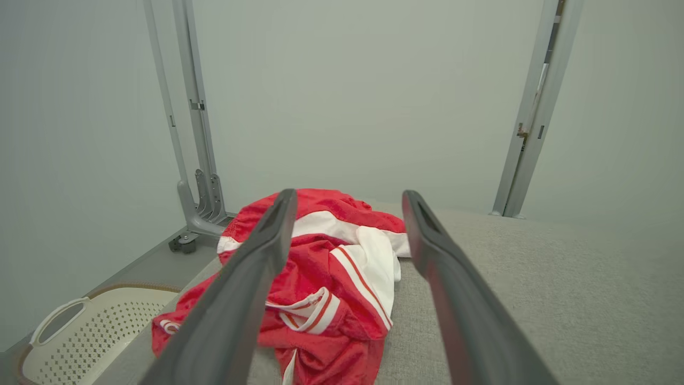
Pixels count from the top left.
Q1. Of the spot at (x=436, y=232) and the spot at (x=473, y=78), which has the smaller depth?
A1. spot at (x=436, y=232)

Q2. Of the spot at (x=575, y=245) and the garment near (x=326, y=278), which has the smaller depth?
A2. garment near (x=326, y=278)

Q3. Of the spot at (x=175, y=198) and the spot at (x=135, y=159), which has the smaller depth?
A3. spot at (x=135, y=159)

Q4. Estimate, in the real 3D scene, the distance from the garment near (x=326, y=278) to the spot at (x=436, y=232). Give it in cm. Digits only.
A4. 17.8

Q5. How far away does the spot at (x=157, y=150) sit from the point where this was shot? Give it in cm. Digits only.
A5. 77.8

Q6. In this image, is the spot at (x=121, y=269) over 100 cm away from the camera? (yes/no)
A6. No

